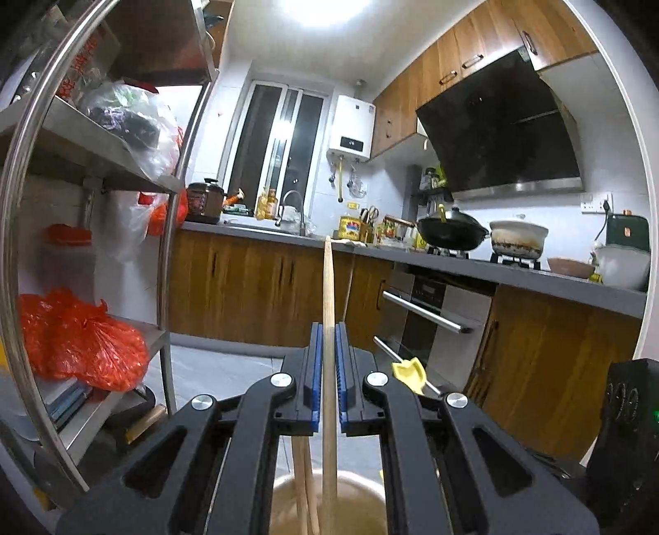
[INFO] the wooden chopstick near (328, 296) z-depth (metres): 0.14
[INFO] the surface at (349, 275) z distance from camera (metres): 1.57
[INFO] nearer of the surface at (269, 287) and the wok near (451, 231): wok near (451, 231)
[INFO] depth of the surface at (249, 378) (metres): 1.25
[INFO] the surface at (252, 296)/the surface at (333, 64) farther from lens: surface at (333, 64)
